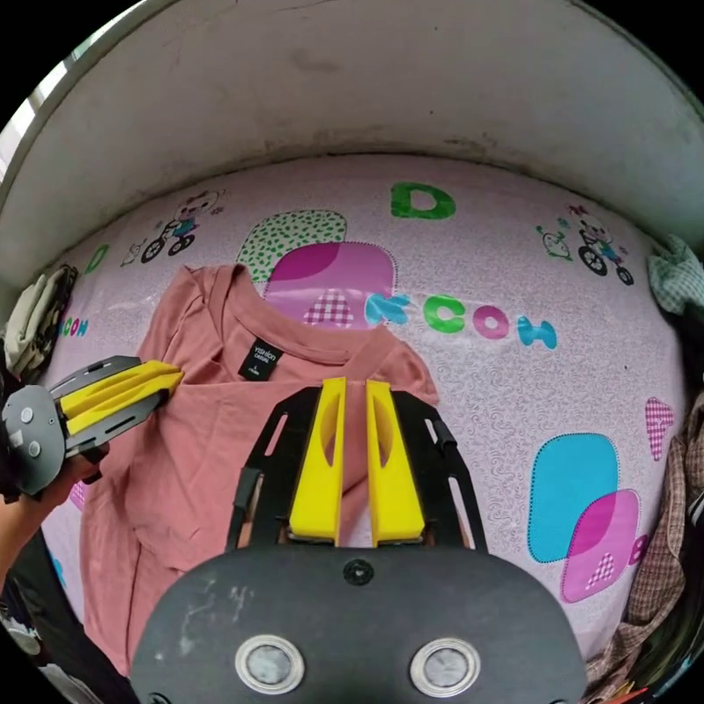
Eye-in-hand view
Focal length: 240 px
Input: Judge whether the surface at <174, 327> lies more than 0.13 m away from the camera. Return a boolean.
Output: true
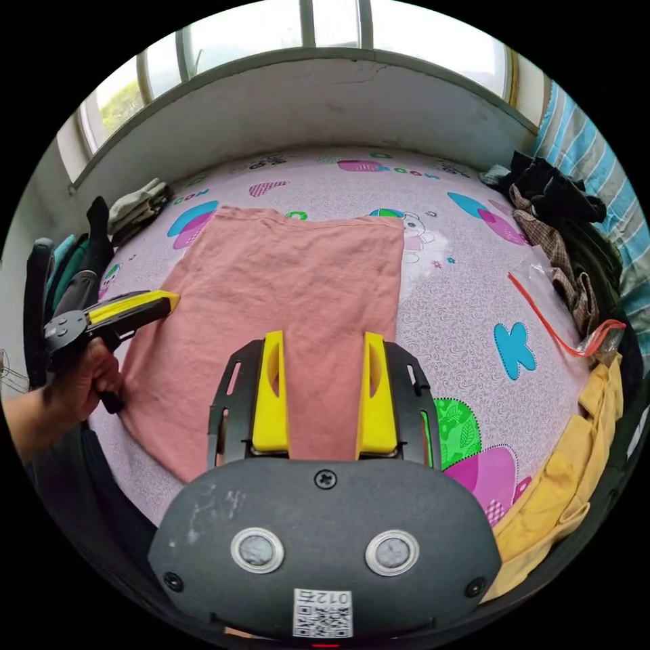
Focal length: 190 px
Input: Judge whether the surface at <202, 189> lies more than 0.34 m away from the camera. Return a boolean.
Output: true
